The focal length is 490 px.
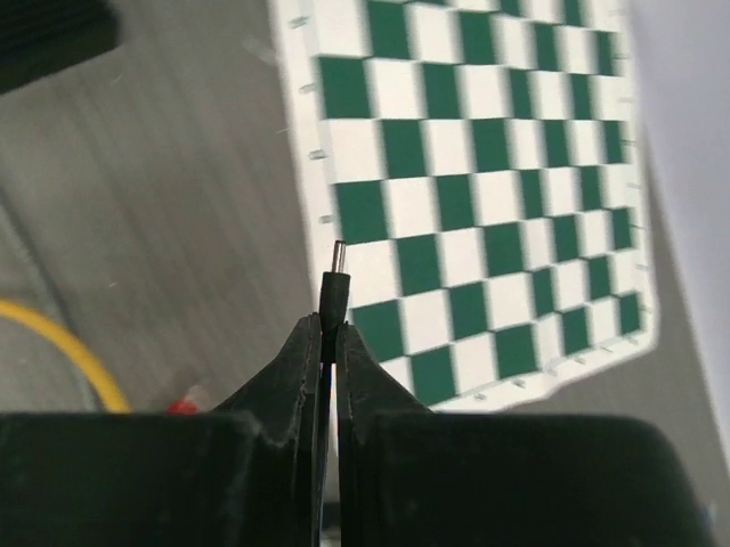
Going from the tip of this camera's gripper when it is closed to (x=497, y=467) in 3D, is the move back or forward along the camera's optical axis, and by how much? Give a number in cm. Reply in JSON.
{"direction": "back", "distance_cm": 11.7}

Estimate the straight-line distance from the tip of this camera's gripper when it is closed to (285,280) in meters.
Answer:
0.129

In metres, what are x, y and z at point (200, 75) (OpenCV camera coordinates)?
(-0.085, -0.102, 0.248)

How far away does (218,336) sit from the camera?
0.253 m

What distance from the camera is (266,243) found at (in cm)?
26.7

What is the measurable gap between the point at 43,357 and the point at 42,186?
76mm

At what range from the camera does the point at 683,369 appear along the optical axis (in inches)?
19.34

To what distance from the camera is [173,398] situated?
0.241 m

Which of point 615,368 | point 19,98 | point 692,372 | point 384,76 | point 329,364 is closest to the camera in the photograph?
point 329,364

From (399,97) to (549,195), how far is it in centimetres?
15.0

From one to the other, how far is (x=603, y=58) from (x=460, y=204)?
0.210m

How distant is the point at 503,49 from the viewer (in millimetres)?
361

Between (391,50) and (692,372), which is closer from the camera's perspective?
(391,50)

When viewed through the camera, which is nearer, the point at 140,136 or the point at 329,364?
the point at 329,364

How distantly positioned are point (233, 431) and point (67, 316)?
0.721 feet

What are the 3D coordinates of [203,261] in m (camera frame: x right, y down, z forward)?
(-0.083, -0.006, 0.249)

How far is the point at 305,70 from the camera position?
27.8 centimetres

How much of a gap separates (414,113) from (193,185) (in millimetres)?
151

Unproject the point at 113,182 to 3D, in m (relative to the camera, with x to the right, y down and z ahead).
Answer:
(-0.119, -0.043, 0.227)

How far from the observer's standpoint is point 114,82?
0.744 feet

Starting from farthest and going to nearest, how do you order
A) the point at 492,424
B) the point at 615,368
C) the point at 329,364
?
1. the point at 615,368
2. the point at 329,364
3. the point at 492,424

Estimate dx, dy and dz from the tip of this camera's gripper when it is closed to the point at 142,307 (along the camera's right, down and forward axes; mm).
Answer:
(-97, -1, 84)

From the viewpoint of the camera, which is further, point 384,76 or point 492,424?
point 384,76

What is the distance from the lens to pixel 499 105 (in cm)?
35.8

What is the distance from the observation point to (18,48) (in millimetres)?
185

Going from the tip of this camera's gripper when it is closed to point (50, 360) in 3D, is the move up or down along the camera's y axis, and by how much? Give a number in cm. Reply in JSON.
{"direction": "down", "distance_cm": 2.2}

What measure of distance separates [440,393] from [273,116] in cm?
20.3
